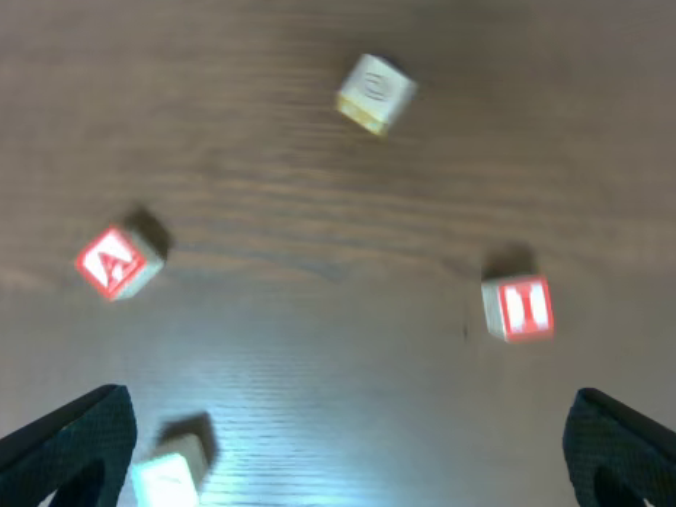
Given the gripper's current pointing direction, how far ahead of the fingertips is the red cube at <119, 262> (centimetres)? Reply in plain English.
Only counting the approach direction, the red cube at <119, 262> is forward of the fingertip plane by 16 centimetres.

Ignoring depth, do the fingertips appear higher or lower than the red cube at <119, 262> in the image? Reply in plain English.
The fingertips are lower in the image.

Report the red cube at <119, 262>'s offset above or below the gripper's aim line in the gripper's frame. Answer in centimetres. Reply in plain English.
In the gripper's own frame, the vertical correction needed to align with the red cube at <119, 262> is 5 centimetres down.

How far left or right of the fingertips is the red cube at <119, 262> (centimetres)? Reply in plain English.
Measured sideways from the fingers, the position of the red cube at <119, 262> is 12 centimetres left.

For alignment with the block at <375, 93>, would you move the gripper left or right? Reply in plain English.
The side of the gripper that the block at <375, 93> is on is the right.

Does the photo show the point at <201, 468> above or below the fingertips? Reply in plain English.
In the photo, the point at <201, 468> is below the fingertips.

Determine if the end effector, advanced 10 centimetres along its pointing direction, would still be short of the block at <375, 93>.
Yes.

